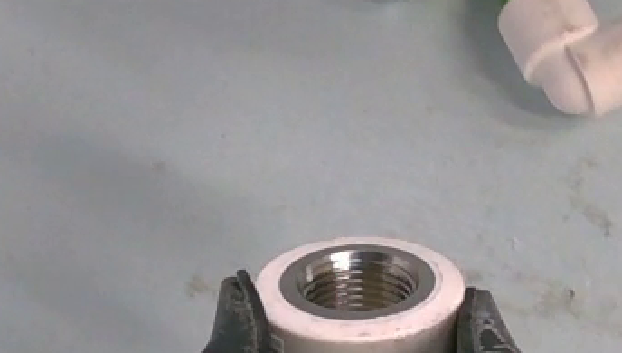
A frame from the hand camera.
- What's the z-distance of pixel 188,40 from the camera?
- 43.7 centimetres
- Quick one: depth of pixel 546,183?
- 32.2 centimetres
- Checking: how far is pixel 172,187 from my camera right now?
- 41.1 centimetres
- What's the distance to pixel 431,243 from the camera position?
- 33.7 centimetres
- camera to pixel 326,323 distance pls
- 12.6 centimetres
- Is pixel 429,337 more than 6.1 centimetres from where the picture was taken? Answer yes or no.
- Yes
- How far does pixel 235,181 lie from the point of view of this shot?
- 39.4 centimetres
